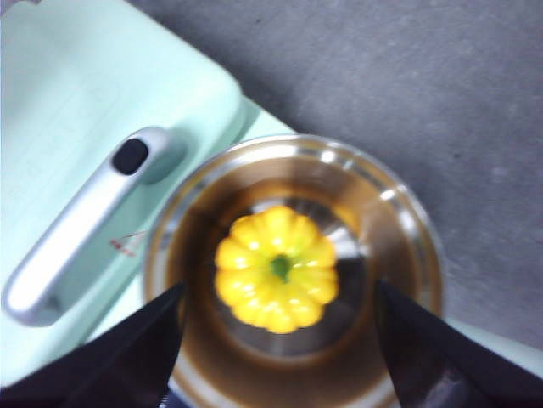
How far are the fingers' ends from the yellow pumpkin at (276, 269) in centimeters? Reply in plain English. -> Distance is 11 cm.
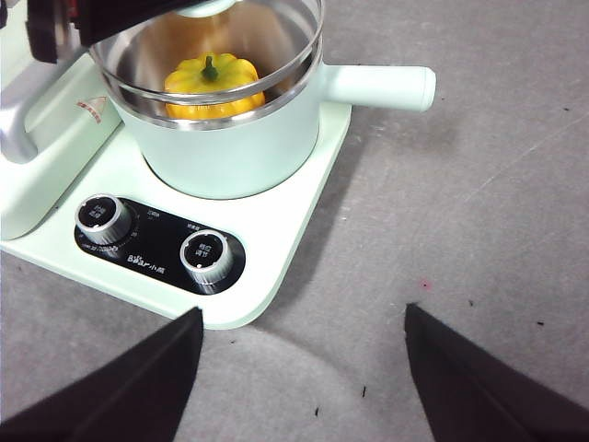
How far are the fingers' ends from the steamer at (229, 151) in centimeters? Reply in plain English. -> Distance is 18 cm.
